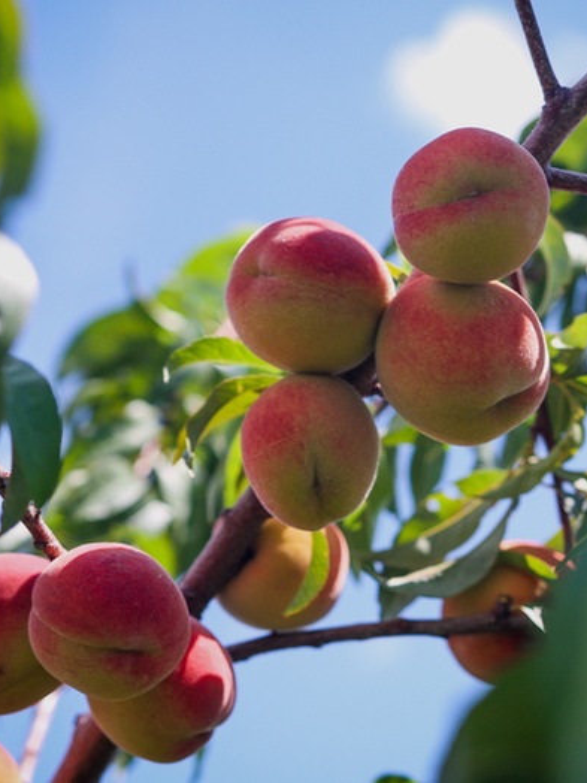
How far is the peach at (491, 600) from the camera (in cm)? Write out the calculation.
Edge pixels: (454, 657), (562, 553)
Real size ≈ 6.6 cm
Size in the image = sqrt((562 - 454)^2 + (657 - 553)^2) = 150 px
Focal length ≈ 2300 px
Distance from the camera = focal length * real size / size in the image = 2300 * 6.6 / 150 = 101.2 cm
